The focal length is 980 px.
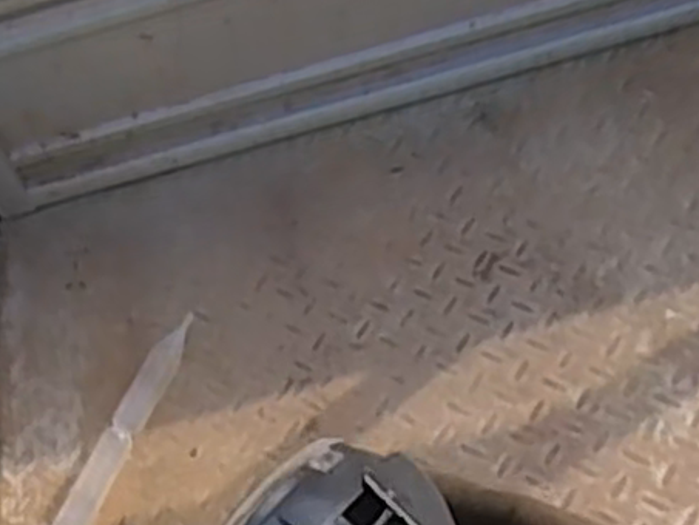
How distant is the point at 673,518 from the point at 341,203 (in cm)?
43.3

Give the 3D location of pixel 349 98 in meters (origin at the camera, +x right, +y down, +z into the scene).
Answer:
(0.000, -0.179, 1.072)

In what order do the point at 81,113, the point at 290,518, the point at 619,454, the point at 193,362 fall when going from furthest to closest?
the point at 81,113 → the point at 193,362 → the point at 619,454 → the point at 290,518

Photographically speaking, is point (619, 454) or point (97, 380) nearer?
point (619, 454)

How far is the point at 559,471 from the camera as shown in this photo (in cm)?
83.9

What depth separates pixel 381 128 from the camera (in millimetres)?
1072

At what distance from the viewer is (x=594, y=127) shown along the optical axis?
103.2 centimetres

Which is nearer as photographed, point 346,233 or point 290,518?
point 290,518

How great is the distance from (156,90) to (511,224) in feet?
1.283

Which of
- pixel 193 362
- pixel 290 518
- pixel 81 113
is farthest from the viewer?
pixel 81 113

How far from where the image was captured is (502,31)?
41.17 inches

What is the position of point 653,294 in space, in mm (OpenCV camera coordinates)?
(275, 29, 910)

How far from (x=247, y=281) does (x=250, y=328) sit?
0.054m

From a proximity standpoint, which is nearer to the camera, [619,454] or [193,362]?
[619,454]

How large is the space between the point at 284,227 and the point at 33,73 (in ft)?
0.978

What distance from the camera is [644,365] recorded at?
0.875 metres

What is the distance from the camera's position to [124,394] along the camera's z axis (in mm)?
933

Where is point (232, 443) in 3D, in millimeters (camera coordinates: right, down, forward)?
(-107, 165, 887)

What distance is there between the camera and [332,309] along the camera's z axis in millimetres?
950

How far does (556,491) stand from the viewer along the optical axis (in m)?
0.834

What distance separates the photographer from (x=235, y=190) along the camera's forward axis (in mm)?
1051

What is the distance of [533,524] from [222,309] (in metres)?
0.665

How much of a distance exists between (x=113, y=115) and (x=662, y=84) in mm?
580
